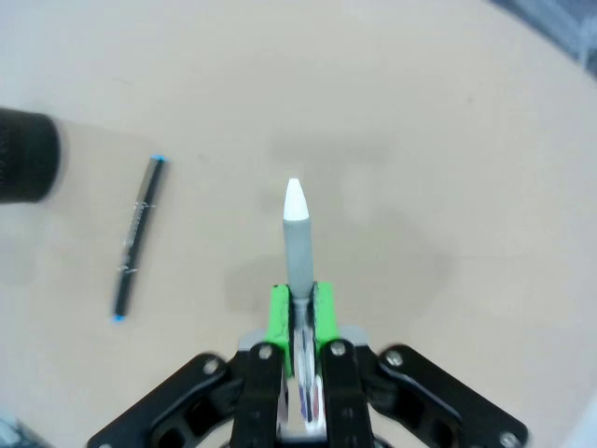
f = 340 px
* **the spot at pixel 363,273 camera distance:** 234 mm
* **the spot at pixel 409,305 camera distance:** 237 mm
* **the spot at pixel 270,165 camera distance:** 225 mm
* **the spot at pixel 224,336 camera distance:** 242 mm
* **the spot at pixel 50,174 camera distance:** 221 mm
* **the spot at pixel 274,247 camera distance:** 232 mm
